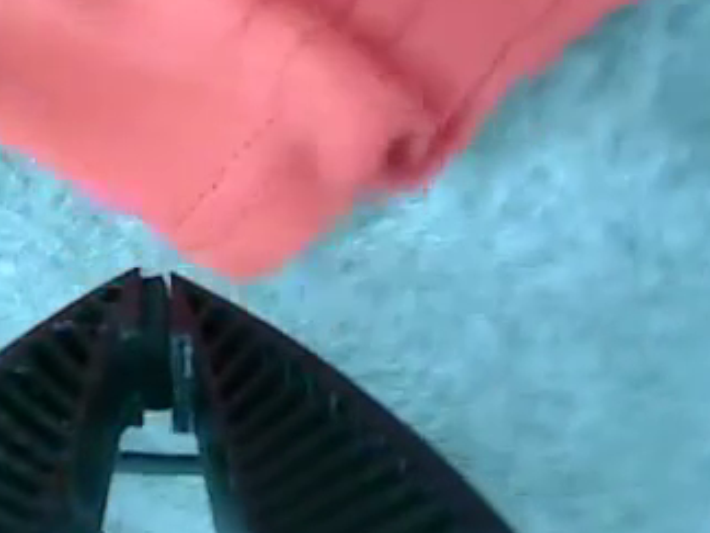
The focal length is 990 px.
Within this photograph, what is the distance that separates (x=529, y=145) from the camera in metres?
0.15

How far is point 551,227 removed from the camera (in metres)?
0.16

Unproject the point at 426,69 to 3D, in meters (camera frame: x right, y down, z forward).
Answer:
(0.010, -0.027, 0.137)

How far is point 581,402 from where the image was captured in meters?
0.18

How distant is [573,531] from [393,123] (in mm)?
108

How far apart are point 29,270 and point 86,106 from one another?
0.04m

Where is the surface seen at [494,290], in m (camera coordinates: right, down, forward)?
(0.022, 0.004, 0.168)

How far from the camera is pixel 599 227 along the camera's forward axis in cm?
15.7

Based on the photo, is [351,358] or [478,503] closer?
[478,503]

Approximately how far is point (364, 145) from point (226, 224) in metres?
0.03

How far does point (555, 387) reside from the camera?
0.18 m

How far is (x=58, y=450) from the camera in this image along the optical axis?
0.10 meters

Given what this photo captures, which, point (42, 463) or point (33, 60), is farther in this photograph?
point (33, 60)

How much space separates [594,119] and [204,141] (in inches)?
2.21

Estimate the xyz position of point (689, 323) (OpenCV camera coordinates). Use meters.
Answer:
(0.053, 0.009, 0.170)

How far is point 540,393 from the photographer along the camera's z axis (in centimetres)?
18.4

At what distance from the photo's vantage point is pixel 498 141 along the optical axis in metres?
0.15

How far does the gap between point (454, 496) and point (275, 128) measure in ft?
0.21

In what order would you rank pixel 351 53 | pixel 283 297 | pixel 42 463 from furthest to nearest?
pixel 283 297 → pixel 351 53 → pixel 42 463

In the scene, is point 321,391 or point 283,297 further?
point 283,297

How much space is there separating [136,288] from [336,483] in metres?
0.04

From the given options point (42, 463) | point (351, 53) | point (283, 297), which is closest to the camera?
point (42, 463)

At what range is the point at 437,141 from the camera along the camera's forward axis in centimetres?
14.5
